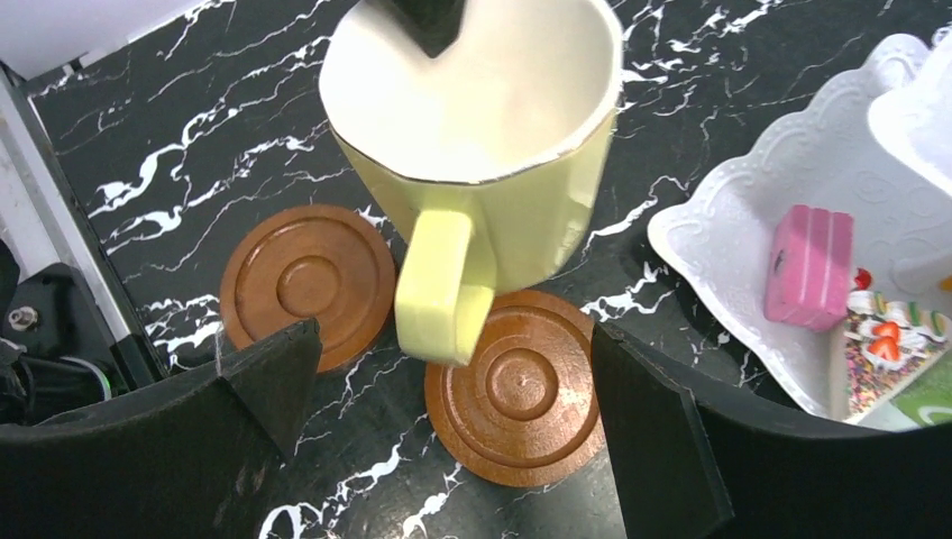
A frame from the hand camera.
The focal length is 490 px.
Question: If a depth map placed the pink cake at pixel (811, 253) at the distance where the mug at pixel (474, 128) really is, would the mapped distance for the pink cake at pixel (811, 253) be too low or too high?
Answer: Too low

Question: Scanning the image like a line of Arabic text, which would you come to first, the mug at pixel (474, 128) or the pink cake at pixel (811, 253)?
Answer: The pink cake

Question: Consider two statements: the pink cake at pixel (811, 253) is to the right of the mug at pixel (474, 128), and the pink cake at pixel (811, 253) is to the left of the mug at pixel (474, 128). Which statement holds, the second claim or the first claim?
Answer: The first claim

Question: Suppose both were swapped for identical balls at the same spots. Which ball would appear larger, the pink cake at pixel (811, 253) or the mug at pixel (474, 128)?
Answer: The mug

